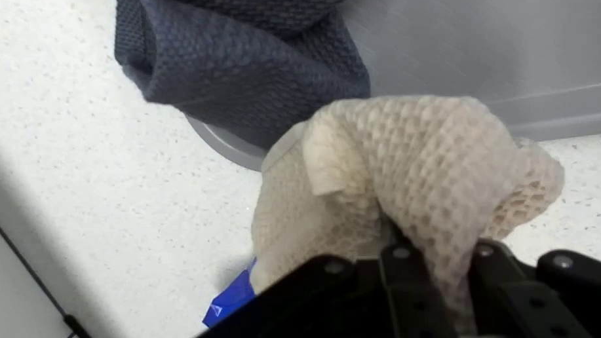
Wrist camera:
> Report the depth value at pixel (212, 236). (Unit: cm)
40.4 cm.
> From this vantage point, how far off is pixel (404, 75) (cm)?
26.9 cm.
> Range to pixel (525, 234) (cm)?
29.8 cm.
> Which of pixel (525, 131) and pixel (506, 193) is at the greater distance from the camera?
Pixel (525, 131).
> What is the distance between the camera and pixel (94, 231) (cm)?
45.6 cm.
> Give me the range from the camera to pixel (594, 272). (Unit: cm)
10.9 cm.
